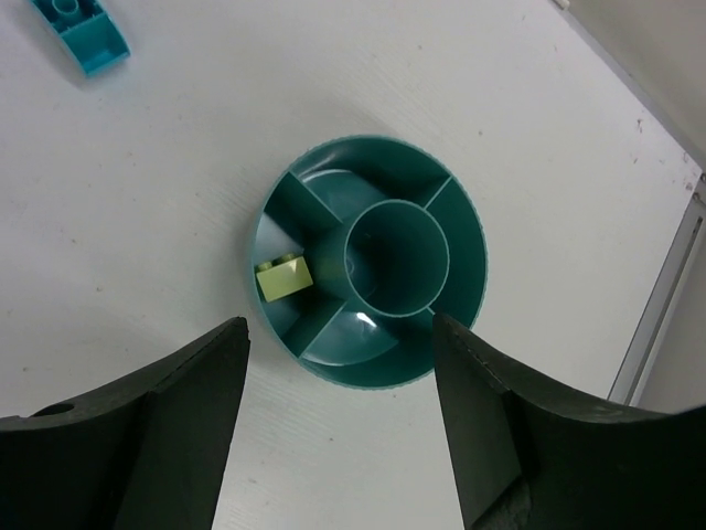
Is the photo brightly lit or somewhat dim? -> It is somewhat dim, with soft, greyish light.
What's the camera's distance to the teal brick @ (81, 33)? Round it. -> 25 cm
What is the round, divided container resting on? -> It is resting on a white surface with small specks and marks.
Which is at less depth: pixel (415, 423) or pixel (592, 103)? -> pixel (415, 423)
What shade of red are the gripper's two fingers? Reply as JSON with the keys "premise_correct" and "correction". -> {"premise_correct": false, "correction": "The gripper's fingers are black, not red."}
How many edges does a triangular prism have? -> A triangular prism has nine edges.
